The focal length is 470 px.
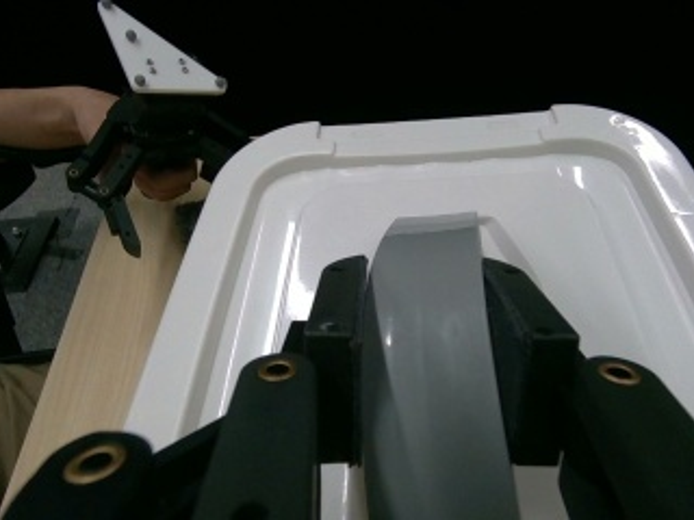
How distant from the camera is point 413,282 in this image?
9.0 centimetres

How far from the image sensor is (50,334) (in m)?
1.208

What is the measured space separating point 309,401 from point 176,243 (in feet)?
1.398

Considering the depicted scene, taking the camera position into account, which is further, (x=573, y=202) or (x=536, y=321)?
(x=573, y=202)

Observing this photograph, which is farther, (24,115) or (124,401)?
(24,115)

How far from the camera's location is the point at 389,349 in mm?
82

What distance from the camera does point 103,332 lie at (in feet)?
1.260

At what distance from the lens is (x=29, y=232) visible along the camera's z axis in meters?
1.449

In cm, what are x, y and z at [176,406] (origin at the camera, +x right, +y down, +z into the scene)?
(-3.5, 3.0, 9.9)

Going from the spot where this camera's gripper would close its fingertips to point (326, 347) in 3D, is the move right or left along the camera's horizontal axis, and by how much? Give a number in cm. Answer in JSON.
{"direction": "left", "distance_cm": 1.8}

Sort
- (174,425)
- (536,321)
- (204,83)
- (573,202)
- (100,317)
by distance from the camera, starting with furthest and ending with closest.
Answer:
(100,317) → (204,83) → (573,202) → (174,425) → (536,321)

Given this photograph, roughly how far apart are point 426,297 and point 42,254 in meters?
1.597

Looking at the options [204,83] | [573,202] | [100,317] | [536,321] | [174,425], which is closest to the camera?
[536,321]

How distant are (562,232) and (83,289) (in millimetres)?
400

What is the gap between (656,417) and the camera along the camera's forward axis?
57mm

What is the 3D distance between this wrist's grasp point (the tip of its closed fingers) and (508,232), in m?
0.066

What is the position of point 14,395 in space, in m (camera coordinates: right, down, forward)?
(-0.292, 0.119, 0.428)

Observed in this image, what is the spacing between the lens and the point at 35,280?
1.338 metres

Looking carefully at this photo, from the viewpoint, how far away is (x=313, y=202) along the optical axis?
0.575 feet

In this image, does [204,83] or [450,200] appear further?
[204,83]

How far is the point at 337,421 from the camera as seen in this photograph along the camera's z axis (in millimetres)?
75

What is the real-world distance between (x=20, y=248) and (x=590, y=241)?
1.612 meters

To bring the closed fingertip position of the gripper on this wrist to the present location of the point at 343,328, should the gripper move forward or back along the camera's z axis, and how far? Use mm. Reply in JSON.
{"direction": "back", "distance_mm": 38}

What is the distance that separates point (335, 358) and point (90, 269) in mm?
429

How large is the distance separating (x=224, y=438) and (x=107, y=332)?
37.3cm

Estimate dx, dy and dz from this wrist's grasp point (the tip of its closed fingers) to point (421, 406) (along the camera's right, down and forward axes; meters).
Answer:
(-0.003, 0.017, -0.036)

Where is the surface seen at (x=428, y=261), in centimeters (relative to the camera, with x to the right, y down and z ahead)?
(1.6, 0.0, 9.4)
